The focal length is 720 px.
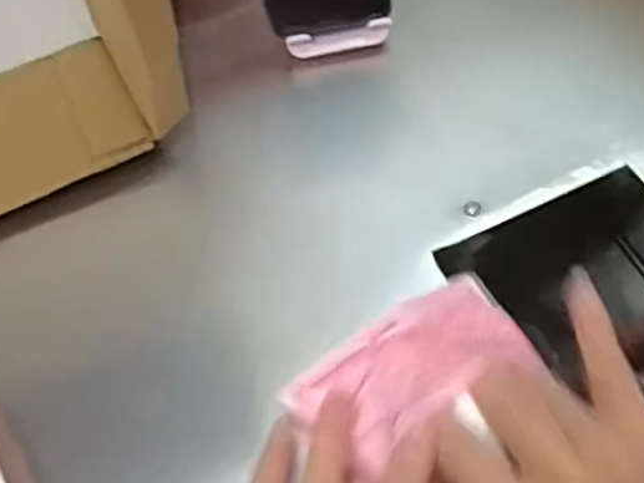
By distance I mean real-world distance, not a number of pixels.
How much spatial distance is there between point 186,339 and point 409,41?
0.288m

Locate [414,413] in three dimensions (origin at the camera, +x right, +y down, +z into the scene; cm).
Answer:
(3.9, 6.8, 29.1)

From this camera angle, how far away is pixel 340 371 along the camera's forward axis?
32.8 cm

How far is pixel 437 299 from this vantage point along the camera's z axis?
1.135 feet

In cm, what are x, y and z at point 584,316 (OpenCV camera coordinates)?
(11.1, 3.1, 29.1)

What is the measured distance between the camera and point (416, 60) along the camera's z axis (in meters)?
0.486

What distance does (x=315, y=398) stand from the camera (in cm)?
32.0

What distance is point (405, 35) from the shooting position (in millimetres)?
488

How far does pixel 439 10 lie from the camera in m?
0.493

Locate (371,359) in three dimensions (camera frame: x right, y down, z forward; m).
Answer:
(0.025, 0.052, 0.328)

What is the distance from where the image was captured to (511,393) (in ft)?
0.925

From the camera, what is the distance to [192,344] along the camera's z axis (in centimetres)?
58.3

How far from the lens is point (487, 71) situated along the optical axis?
0.488 m
